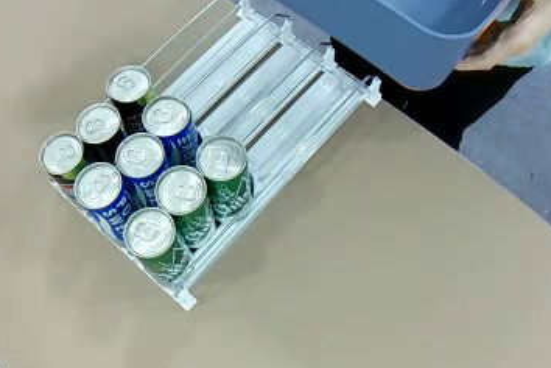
[request] Can you tell whether the green can at pixel column 181, row 191 is broader than 6 centimeters?
[reply] No.
